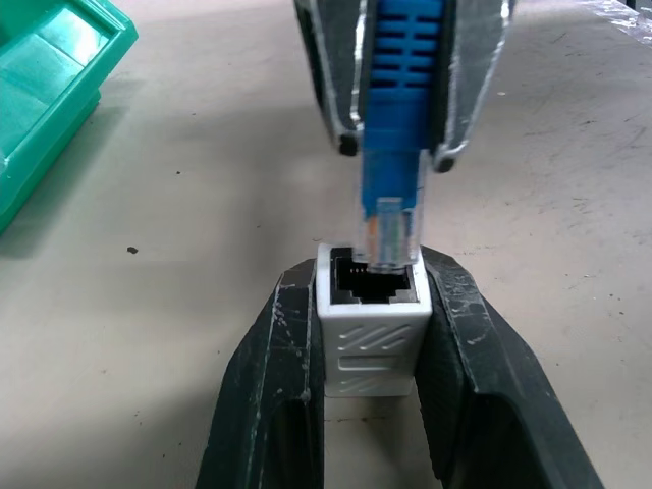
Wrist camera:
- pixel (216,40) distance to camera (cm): 23.1
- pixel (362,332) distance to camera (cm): 7.4
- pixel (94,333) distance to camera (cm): 10.2
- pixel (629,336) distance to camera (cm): 9.2
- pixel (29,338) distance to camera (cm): 10.3
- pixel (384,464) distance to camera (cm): 7.9
